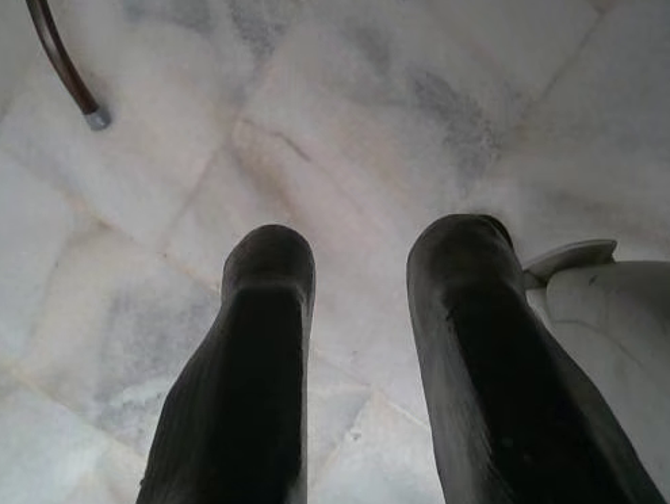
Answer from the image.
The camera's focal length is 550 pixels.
Prompt: Distance from pixel [358, 160] to pixel [202, 52]?
1: 96 mm
2: 219 mm
3: 145 mm
Response: 2: 219 mm

Prompt: Give the depth of pixel [349, 236] relative to the camera.
1: 629 mm
2: 1176 mm
3: 180 mm
4: 336 mm
Response: 1: 629 mm

Prompt: How much distance lies between pixel [493, 15] and pixel [544, 182], point to point?
1: 185 mm
2: 114 mm
Response: 1: 185 mm

Prompt: Using depth, how far is pixel [39, 287] from pixel [133, 49]?
1: 200 mm
2: 317 mm
3: 797 mm
4: 503 mm
Response: 2: 317 mm

